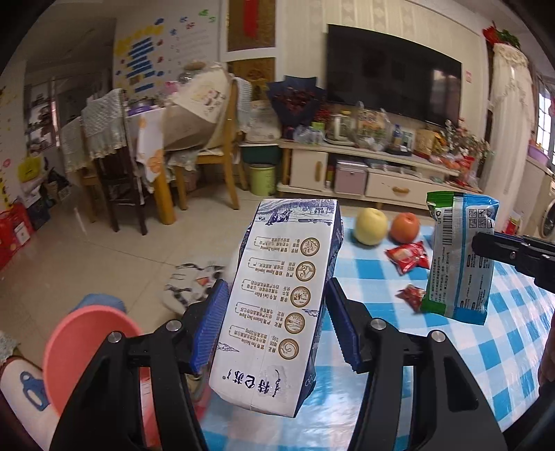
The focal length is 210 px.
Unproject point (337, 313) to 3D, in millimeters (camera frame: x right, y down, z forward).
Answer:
(27, 39, 91)

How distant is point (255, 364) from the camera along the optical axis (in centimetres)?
8.8

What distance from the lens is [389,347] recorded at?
60 millimetres

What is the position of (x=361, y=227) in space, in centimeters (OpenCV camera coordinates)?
(17.4, -0.5, 42.7)

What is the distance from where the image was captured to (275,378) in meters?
0.082

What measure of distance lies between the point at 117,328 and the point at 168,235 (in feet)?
3.686

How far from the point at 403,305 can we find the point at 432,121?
1.768 m

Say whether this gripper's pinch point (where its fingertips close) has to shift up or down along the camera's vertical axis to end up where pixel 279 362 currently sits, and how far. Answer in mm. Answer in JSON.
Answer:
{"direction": "down", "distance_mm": 27}

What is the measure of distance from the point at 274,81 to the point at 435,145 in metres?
1.402

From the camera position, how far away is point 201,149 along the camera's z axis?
1263mm

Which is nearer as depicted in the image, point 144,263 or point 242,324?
point 242,324

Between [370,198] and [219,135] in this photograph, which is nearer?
[219,135]

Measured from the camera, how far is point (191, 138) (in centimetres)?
123.6

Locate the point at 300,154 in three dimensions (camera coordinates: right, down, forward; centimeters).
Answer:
(14.7, -51.5, 140.7)

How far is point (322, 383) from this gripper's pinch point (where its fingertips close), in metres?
0.181

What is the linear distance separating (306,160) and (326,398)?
1414 mm

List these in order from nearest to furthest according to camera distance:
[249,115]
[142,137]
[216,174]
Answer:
[142,137]
[249,115]
[216,174]

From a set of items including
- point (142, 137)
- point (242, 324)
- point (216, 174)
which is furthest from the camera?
point (216, 174)

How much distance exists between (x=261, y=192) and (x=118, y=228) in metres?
1.170

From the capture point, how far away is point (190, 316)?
0.082 m

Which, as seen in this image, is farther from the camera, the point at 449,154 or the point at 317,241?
the point at 449,154

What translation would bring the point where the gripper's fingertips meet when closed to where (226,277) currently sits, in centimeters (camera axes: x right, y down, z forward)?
(-9.3, 5.0, 23.3)

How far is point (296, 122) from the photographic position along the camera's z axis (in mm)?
1362

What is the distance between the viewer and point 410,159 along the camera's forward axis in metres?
1.308

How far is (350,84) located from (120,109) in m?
1.538

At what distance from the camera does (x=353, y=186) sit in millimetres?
1423

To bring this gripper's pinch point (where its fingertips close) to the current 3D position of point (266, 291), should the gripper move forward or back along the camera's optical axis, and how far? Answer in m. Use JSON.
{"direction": "back", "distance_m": 0.022}
